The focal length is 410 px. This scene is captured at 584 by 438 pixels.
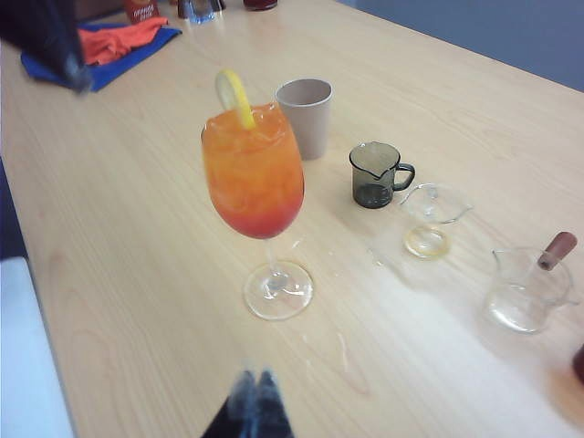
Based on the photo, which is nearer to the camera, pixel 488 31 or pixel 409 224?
pixel 409 224

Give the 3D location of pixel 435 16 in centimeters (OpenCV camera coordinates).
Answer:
(37.8, -54.9, 114.1)

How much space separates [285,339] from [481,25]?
1.040 meters

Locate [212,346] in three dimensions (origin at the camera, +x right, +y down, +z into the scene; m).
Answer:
(-0.083, 0.125, 0.404)

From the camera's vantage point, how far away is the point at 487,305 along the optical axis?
1.339 feet

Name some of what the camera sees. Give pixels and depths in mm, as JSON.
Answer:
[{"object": "lemon slice", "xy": [234, 97], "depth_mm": 297}, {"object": "goblet", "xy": [255, 172], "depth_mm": 288}]

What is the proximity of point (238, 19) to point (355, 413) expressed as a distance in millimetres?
950

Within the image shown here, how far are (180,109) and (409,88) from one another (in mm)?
400

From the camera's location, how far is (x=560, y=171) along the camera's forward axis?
1.745 ft

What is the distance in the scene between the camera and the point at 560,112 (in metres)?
0.619

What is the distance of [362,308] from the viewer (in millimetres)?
418

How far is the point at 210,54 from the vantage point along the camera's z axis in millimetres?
886

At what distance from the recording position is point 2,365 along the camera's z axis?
16.03 inches

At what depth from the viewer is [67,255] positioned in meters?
0.507

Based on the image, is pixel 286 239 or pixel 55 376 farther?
pixel 286 239

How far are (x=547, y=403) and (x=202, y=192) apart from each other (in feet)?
1.466

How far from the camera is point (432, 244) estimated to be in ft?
1.533

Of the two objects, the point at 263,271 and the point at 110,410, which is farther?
the point at 263,271
